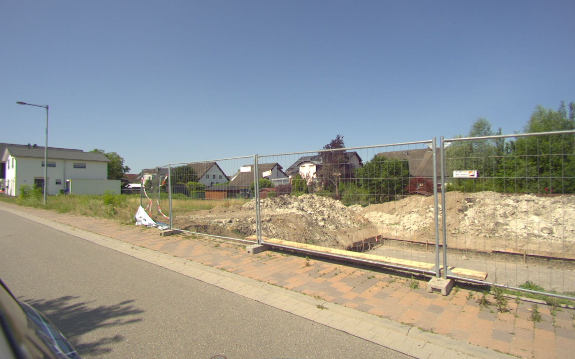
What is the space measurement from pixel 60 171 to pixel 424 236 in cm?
5124

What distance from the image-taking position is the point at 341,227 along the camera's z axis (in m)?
20.8

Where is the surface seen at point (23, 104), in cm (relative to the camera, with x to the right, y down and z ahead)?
(-1600, -446, 1844)

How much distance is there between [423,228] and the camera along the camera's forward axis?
2225 cm

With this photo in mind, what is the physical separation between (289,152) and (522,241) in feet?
62.1

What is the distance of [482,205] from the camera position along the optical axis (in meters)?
21.5

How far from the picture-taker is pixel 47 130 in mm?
19403

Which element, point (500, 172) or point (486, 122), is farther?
point (486, 122)

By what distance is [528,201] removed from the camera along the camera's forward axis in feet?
67.4

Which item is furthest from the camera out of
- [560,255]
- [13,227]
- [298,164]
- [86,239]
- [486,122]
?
[298,164]

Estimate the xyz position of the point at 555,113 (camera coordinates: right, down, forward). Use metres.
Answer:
(27.81, -6.48, 30.48)

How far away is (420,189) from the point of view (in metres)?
38.5

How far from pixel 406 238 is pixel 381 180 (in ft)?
41.7

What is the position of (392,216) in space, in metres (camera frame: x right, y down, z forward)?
(9.56, 3.20, 26.12)

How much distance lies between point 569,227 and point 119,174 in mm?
87101

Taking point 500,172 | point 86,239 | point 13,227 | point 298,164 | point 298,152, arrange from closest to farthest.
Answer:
point 298,152 < point 86,239 < point 13,227 < point 500,172 < point 298,164

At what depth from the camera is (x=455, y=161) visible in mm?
29312

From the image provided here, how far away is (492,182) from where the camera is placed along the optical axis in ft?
92.6

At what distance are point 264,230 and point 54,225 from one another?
27.0 ft

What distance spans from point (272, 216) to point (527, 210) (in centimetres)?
1678

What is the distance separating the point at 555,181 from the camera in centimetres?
2477

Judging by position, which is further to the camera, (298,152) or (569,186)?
(569,186)
